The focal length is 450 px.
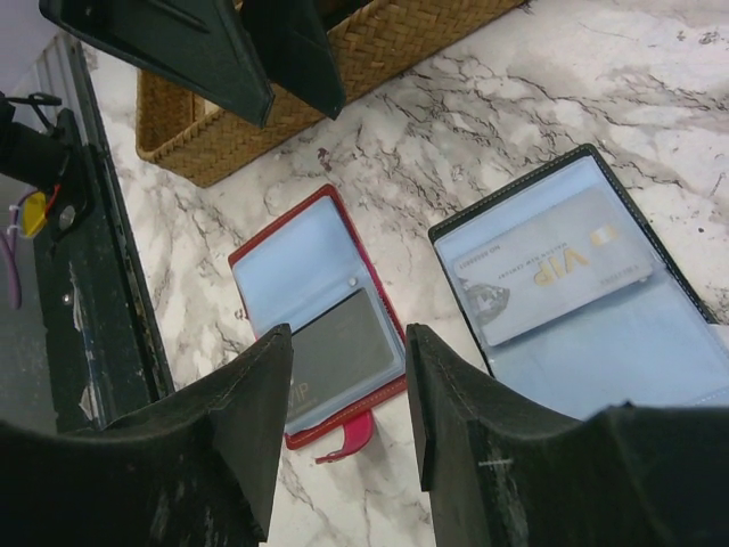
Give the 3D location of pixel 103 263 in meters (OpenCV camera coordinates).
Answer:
(-0.277, -0.014, 0.463)

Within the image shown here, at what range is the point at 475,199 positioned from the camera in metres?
0.273

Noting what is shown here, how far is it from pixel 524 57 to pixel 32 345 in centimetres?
55.6

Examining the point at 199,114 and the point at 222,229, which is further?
the point at 199,114

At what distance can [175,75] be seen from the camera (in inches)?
6.77

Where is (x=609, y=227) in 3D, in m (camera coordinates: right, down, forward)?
(0.121, -0.025, 0.222)

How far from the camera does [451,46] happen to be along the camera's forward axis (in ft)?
1.022

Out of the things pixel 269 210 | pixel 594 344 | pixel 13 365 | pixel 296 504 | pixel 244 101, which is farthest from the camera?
pixel 13 365

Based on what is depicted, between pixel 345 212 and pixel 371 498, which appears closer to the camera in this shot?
pixel 371 498

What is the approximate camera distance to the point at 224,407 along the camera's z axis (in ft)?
0.271

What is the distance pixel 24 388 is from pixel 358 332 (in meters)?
0.421

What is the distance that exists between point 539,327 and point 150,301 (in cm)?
34.0

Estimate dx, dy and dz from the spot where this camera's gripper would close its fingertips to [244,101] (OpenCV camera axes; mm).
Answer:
(-42, -87, 23)

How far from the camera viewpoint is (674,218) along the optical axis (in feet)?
0.716

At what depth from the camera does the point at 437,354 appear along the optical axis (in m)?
0.114

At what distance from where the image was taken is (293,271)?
316mm

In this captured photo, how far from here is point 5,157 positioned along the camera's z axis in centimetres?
48.5

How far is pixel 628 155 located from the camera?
0.774ft

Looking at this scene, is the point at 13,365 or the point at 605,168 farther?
the point at 13,365

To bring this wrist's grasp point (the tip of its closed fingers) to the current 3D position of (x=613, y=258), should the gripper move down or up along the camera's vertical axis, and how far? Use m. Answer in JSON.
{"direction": "up", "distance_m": 0.029}

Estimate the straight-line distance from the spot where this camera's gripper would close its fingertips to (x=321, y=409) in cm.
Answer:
14.0

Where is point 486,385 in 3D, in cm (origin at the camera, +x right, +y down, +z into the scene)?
(2.5, 2.3, 9.3)

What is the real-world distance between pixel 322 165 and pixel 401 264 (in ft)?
0.364

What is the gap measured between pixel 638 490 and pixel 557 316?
0.209 metres

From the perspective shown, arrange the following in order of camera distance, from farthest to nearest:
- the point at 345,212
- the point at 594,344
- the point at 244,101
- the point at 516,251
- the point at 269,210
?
1. the point at 269,210
2. the point at 345,212
3. the point at 516,251
4. the point at 594,344
5. the point at 244,101

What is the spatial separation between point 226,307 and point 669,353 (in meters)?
0.295

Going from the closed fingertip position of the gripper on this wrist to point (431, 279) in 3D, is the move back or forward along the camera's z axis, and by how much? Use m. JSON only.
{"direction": "forward", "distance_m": 0.125}
